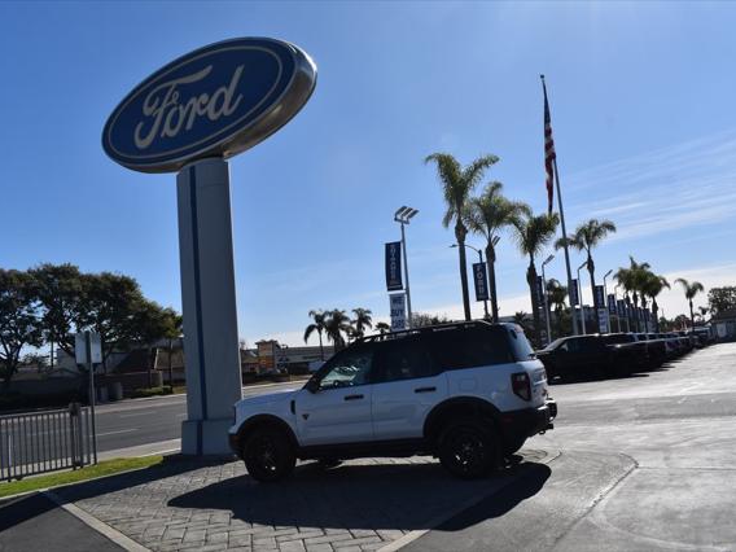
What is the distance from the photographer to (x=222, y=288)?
1298 cm

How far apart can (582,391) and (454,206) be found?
44.0 ft

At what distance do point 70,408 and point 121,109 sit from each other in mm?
5906

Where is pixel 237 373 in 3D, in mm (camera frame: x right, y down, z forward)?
(-2316, 1740, 13004)

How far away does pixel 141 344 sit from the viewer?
56.2 metres

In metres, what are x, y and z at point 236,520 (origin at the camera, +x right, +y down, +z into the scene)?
(-1.32, 2.45, 7.34)

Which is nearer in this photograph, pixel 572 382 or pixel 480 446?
pixel 480 446

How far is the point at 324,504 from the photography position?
775 cm

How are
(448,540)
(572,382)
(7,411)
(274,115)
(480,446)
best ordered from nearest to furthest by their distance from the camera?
(448,540), (480,446), (274,115), (572,382), (7,411)

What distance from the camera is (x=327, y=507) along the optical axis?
7610mm

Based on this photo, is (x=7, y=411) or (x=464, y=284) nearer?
(x=464, y=284)

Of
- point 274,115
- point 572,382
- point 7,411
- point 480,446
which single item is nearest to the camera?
point 480,446

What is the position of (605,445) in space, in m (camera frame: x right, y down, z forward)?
(3.35, 2.38, 10.29)

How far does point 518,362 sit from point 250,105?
7.02 meters

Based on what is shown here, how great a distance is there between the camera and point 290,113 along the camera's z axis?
1306 centimetres

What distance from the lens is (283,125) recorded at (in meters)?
13.3

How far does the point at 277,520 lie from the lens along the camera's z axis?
285 inches

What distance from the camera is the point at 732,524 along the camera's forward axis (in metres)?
5.86

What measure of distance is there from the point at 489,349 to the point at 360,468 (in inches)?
105

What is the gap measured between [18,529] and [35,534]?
43 cm

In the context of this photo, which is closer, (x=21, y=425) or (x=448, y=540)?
(x=448, y=540)

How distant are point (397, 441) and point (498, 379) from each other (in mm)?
1451

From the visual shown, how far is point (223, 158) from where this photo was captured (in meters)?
13.5
